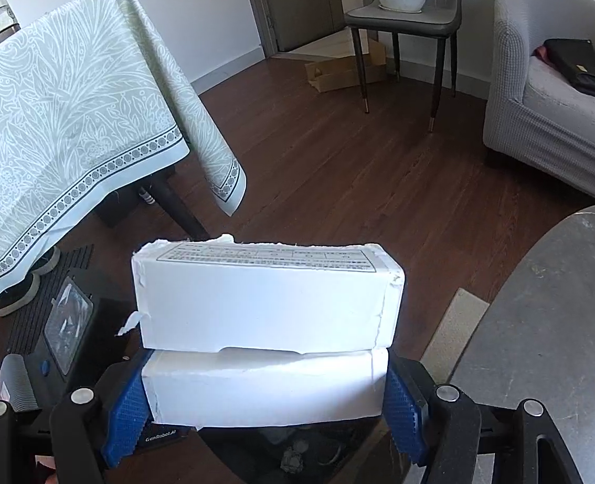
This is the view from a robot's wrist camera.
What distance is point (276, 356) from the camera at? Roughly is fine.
3 in
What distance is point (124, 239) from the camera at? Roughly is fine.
40 in
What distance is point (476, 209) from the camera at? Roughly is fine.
34 in
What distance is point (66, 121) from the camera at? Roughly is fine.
13 in
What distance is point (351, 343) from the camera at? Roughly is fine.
3 in
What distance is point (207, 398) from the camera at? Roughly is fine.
3 in
